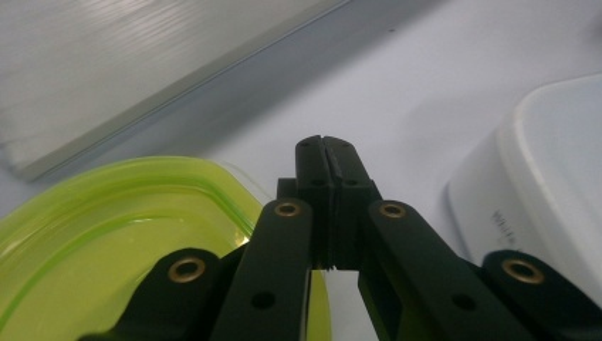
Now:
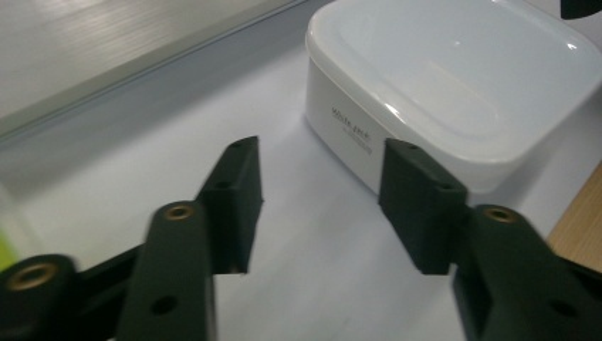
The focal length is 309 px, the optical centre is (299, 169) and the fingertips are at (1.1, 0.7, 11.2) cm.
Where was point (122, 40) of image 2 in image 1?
[177, 50]
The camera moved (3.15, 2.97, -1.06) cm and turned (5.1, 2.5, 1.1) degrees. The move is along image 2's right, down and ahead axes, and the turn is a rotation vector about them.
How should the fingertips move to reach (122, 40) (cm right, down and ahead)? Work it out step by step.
Same point in image 1: (177, 50)
Lens distortion: small
Without the rotation = (177, 50) rotated by (-5.1, -2.5, -1.1) degrees = (163, 81)
Disparity in x = 163 - 122 = 41 px
Pixels from centre = 163 - 299 = -136 px
Depth = (focal length * move right - pixels from centre * move ahead) / disparity = (309 * 3.15 - (-136) * (-1.06)) / 41 = (973.35 - 144.16) / 41 = 829.19 / 41 = 20.2 cm
Right of the camera ≈ -11.7 cm
Down from the camera ≈ -8.6 cm
From the fingertips = (right, down, depth) - fingertips = (-11.7, -8.6, 20.2) - (1.1, 0.7, 11.2) = (-12.8, -9.3, 9.0) cm
If I closed now, would that point be between the fingertips? no
